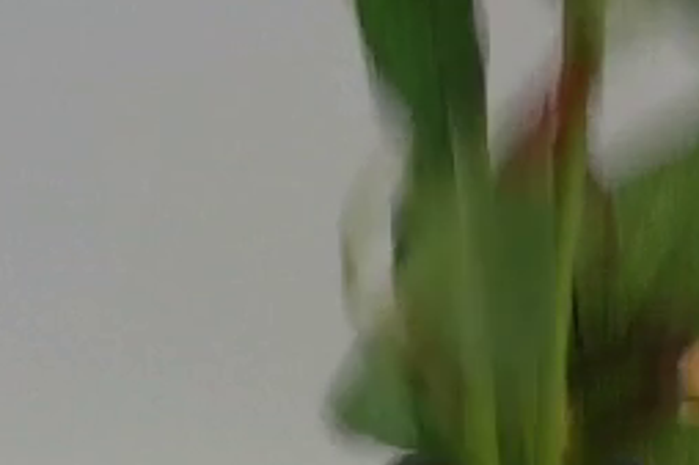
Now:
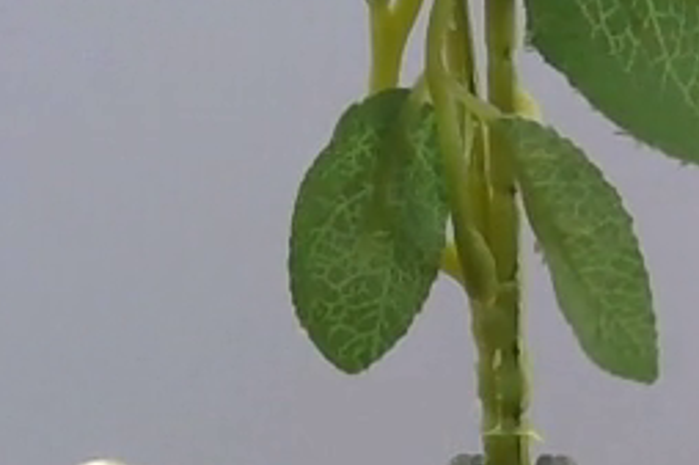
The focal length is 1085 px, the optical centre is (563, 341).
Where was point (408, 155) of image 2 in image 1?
moved
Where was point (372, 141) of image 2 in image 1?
moved
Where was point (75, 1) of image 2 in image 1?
out of view
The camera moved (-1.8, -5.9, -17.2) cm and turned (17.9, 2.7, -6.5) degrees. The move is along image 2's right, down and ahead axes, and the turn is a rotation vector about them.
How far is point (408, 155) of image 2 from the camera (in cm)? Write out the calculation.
Same point in image 1: it moved, so can't triangulate
Depth ≈ 11.7 cm
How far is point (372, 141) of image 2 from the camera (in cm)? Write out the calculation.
Same point in image 1: it moved, so can't triangulate
Depth ≈ 11.5 cm
